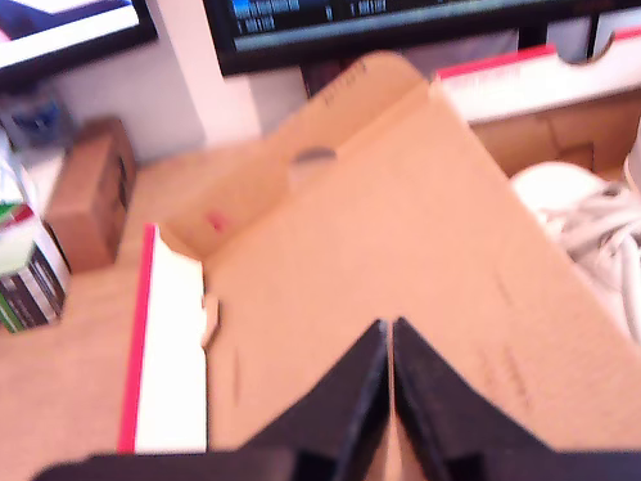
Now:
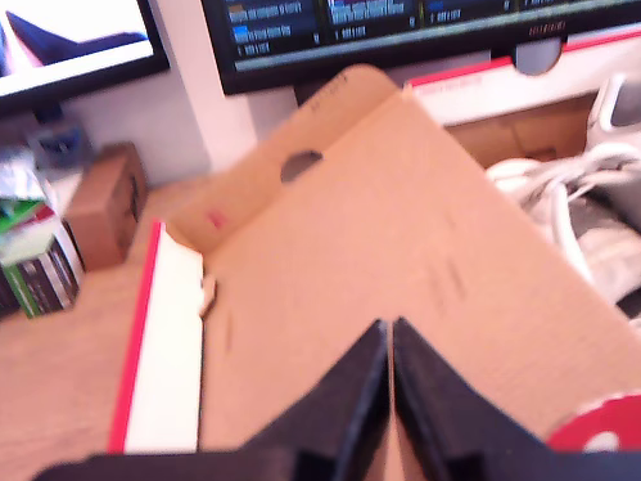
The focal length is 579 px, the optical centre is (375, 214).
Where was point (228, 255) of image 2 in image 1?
[230, 265]
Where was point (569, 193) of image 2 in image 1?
[638, 245]
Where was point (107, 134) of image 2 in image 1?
[89, 107]
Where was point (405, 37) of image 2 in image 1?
[431, 13]
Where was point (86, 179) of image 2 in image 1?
[68, 165]
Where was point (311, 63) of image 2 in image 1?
[322, 42]
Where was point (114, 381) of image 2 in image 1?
[110, 422]
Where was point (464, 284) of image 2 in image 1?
[526, 389]
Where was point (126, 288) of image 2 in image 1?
[119, 298]
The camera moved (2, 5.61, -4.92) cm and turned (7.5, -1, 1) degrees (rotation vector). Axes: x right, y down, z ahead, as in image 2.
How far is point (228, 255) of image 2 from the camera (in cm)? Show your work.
Same point in image 1: (230, 265)
Lens distortion: small
With the camera's turn undone = (230, 265) rotated by (-7.5, 1, -1) degrees = (239, 345)
Shift in y = 345 - 255 = 90 px
Pixels from centre = 345 - 214 = 131 px
Depth = (focal length * move down - pixels from centre * move ahead) / shift = (579 * 5.61 - 131 * (-4.92)) / 90 = (3248.19 - (-644.52)) / 90 = 3892.71 / 90 = 43.3 cm
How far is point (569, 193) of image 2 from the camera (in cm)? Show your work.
Same point in image 1: (638, 245)
Lens distortion: small
With the camera's turn undone = (638, 245) rotated by (-7.5, 1, -1) degrees = (656, 318)
Shift in y = 318 - 193 = 125 px
Pixels from centre = 318 - 214 = 104 px
Depth = (focal length * move down - pixels from centre * move ahead) / shift = (579 * 5.61 - 104 * (-4.92)) / 125 = (3248.19 - (-511.68)) / 125 = 3759.87 / 125 = 30.1 cm
